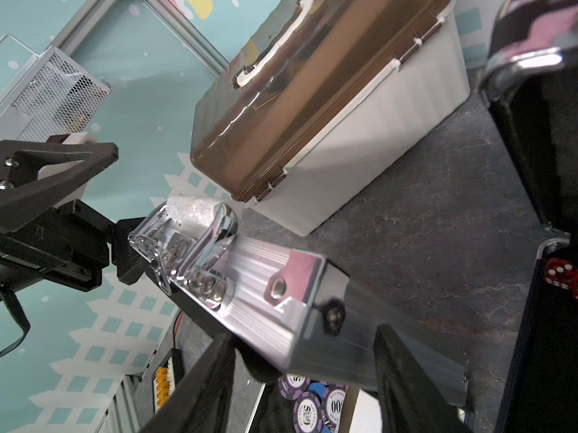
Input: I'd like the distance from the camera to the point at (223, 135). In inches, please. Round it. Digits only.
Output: 12
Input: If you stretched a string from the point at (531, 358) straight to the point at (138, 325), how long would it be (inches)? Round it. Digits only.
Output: 28
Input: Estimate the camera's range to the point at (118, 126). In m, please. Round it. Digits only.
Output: 0.58
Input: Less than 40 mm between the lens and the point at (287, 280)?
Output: nope
